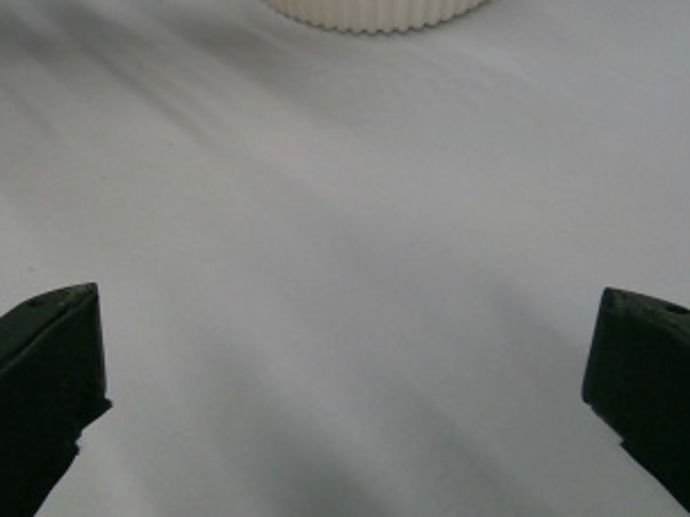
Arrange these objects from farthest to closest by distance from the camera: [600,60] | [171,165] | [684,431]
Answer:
[600,60], [171,165], [684,431]

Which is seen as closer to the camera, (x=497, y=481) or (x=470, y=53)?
(x=497, y=481)

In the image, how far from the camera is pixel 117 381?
143 mm

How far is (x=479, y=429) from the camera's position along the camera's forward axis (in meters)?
0.132

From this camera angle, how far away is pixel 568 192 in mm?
176

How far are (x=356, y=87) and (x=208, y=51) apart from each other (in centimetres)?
8.0

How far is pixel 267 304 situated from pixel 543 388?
0.269ft

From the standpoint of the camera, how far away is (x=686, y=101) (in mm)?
198

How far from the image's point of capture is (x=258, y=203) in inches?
7.09

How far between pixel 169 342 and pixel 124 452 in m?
0.034

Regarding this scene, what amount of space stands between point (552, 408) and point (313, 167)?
113 millimetres

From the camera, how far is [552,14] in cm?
23.4

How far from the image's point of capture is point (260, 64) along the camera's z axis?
0.227 meters

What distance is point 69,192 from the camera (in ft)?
0.620

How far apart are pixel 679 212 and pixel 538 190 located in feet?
0.138

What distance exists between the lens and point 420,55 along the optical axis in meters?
0.224

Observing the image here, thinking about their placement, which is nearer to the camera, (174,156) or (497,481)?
(497,481)

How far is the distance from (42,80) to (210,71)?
90 millimetres

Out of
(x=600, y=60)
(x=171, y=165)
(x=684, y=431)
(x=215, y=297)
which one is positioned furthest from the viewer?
(x=600, y=60)

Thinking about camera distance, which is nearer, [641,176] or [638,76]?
[641,176]

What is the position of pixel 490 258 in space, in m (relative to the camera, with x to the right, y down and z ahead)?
(0.045, 0.000, 0.162)

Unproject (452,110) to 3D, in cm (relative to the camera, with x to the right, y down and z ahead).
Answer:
(4.2, -5.9, 20.2)

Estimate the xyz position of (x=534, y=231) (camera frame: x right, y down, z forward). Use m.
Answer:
(0.061, -0.009, 0.167)
